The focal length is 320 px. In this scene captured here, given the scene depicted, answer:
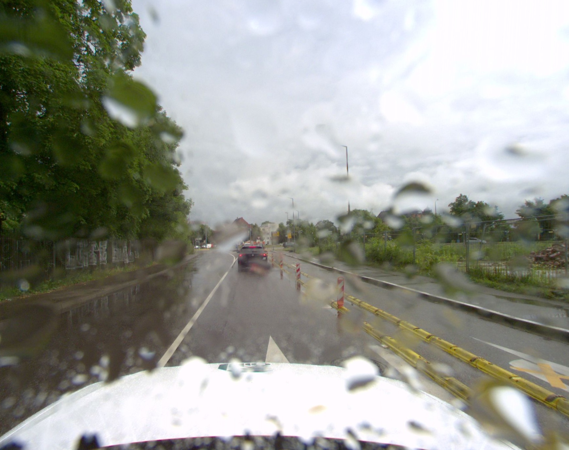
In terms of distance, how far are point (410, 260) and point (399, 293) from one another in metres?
5.46

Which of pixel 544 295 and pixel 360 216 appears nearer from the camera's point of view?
pixel 544 295

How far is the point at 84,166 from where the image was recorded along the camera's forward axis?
29.7 ft

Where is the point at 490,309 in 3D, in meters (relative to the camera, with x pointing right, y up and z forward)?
(4.38, -1.84, 7.56)

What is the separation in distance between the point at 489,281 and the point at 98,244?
16.7 m

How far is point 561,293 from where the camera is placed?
8454mm

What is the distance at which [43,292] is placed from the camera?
969 centimetres

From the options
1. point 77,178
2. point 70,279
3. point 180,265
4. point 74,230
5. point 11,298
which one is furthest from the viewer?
point 180,265

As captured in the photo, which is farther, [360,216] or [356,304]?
[360,216]

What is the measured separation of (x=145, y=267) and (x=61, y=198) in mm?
13644

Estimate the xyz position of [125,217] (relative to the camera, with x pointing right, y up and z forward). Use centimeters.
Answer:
(-681, 31, 1268)

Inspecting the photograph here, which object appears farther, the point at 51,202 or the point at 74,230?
the point at 74,230

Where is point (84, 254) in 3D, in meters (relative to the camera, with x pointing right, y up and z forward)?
(-9.68, -1.36, 14.07)

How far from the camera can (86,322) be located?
13637 mm

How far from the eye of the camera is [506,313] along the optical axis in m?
7.25

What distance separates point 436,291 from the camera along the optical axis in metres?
10.4

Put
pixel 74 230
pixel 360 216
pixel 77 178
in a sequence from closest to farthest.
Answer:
1. pixel 77 178
2. pixel 74 230
3. pixel 360 216

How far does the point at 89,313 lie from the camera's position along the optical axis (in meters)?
13.9

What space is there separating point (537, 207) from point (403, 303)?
9398 centimetres

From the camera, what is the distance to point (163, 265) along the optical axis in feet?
83.4

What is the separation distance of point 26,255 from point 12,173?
392 cm

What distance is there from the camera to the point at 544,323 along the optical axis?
21.0 ft

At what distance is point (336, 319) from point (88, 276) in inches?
462
